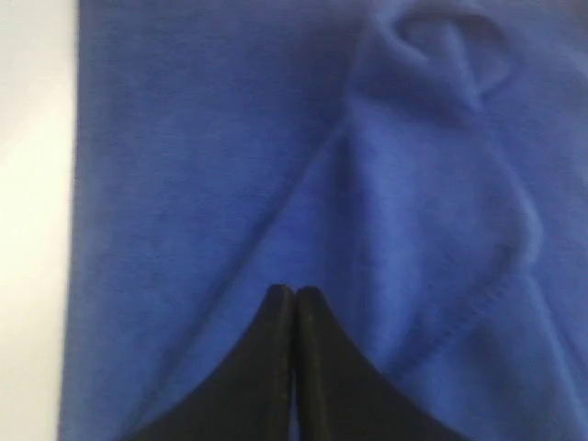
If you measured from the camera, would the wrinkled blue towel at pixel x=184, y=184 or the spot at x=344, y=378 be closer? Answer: spot at x=344, y=378
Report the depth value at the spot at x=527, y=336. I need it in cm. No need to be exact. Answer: 21
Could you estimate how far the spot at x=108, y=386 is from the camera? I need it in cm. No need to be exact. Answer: 19
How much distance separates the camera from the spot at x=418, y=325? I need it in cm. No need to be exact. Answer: 21
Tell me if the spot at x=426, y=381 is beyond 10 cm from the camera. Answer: yes
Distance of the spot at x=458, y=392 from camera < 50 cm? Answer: yes
